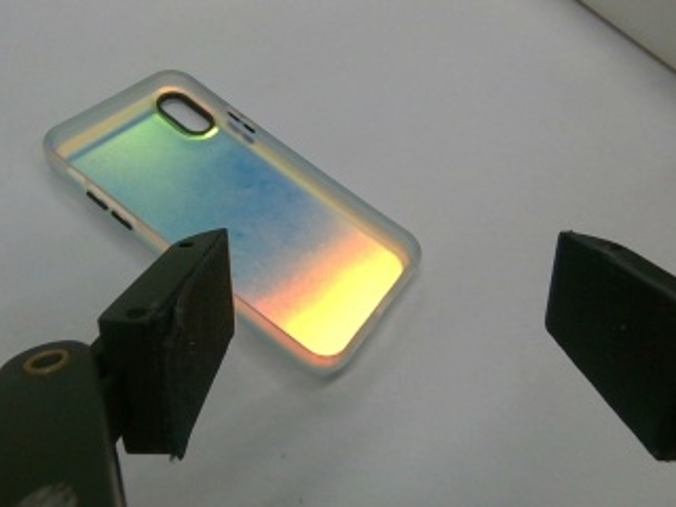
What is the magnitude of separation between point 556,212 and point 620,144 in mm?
93

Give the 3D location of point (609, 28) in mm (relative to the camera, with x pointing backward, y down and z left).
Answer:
(-374, -187, -225)

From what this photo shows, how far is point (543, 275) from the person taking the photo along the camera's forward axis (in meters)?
0.215

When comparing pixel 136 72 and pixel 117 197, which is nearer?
pixel 117 197

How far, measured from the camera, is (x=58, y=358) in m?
0.070

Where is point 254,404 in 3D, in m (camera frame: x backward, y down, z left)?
(-0.154, 0.051, 0.028)

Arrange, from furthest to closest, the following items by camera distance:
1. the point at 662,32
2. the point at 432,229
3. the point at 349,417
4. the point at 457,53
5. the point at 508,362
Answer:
the point at 662,32
the point at 457,53
the point at 432,229
the point at 508,362
the point at 349,417

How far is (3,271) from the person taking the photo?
160 millimetres

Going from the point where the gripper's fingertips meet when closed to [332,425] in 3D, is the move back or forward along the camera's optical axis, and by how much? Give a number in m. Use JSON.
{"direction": "forward", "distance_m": 0.045}

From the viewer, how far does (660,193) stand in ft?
0.885

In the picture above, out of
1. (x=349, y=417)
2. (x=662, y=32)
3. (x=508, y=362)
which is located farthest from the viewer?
(x=662, y=32)

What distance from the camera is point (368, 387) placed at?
166mm

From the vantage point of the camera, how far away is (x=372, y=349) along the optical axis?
0.175 metres

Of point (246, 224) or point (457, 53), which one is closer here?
point (246, 224)

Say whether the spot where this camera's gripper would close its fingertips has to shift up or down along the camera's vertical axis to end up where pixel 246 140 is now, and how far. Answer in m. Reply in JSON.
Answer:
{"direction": "up", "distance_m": 0.056}

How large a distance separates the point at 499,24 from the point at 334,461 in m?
0.327

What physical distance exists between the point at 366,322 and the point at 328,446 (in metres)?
0.049

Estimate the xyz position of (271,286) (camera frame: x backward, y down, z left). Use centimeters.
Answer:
(-17.9, 1.3, 2.6)

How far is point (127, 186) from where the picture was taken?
7.47 inches

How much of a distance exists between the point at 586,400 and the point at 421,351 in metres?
0.072

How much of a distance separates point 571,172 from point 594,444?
0.503 feet

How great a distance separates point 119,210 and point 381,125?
0.137m

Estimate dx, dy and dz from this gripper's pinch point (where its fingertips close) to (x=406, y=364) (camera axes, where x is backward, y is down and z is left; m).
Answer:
(-0.063, 0.040, -0.015)

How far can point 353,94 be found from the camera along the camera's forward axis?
256 millimetres

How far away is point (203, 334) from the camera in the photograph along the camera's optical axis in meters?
0.084

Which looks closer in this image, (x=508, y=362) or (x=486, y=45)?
(x=508, y=362)

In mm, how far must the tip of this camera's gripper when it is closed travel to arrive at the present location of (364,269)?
81
